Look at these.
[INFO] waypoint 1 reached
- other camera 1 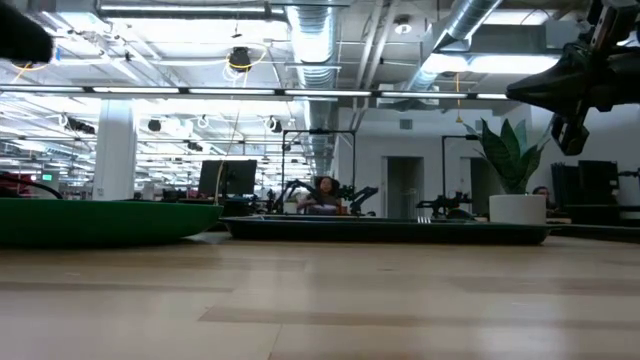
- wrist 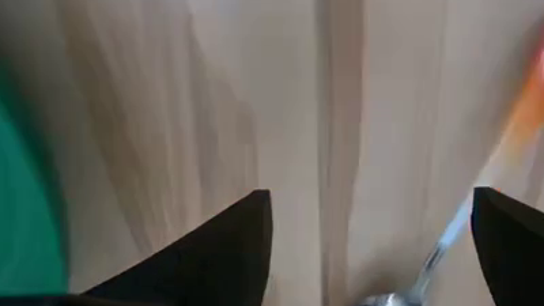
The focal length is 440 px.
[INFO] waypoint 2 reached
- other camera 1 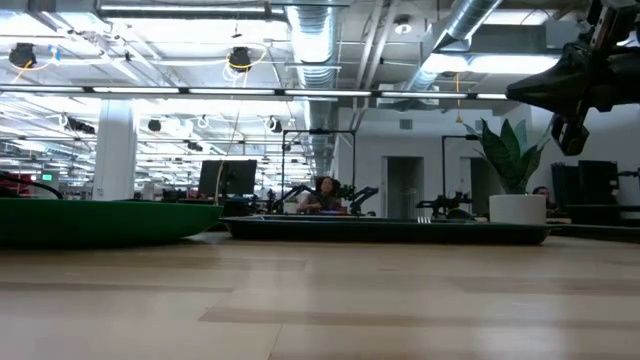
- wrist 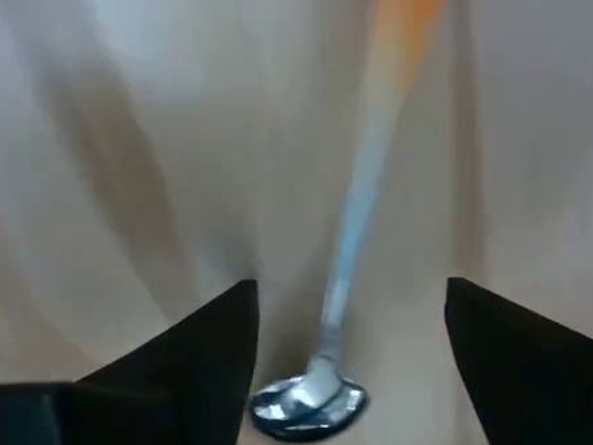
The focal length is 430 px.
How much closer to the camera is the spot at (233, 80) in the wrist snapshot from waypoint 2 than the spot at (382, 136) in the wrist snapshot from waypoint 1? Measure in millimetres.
75
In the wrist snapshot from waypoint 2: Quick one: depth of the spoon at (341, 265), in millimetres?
119
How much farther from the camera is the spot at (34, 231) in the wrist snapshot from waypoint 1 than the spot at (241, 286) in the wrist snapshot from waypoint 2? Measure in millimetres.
94
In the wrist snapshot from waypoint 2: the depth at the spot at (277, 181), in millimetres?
106
